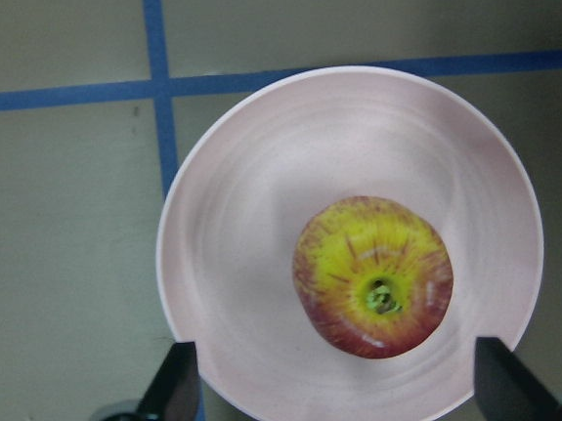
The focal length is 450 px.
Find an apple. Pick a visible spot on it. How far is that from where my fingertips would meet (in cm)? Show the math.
Where the fingertips would meet: at (331, 350), depth ≈ 16.0 cm
Apple: at (373, 272), depth ≈ 18.7 cm
Forward = object depth - fingertip depth = 18.7 - 16.0 = 2.7 cm
Right of the fingertips ≈ 1.9 cm
Down from the fingertips ≈ -2.3 cm
Straight-line distance = sqrt(forward^2 + right^2 + down^2) = sqrt(2.7^2 + 1.9^2 + (-2.3)^2) = 4.0 cm
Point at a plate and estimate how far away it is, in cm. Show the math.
Location: (327, 135)
Edges: (157, 243), (542, 243)
Span in the image = 542 - 157 = 385 px
Real span ≈ 19.6 cm
Distance from the camera = focal length * real span / span in the image = 450 * 19.6 / 385 = 22.9 cm
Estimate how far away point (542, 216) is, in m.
0.25
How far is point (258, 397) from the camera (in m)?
0.25
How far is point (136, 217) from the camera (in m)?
0.26
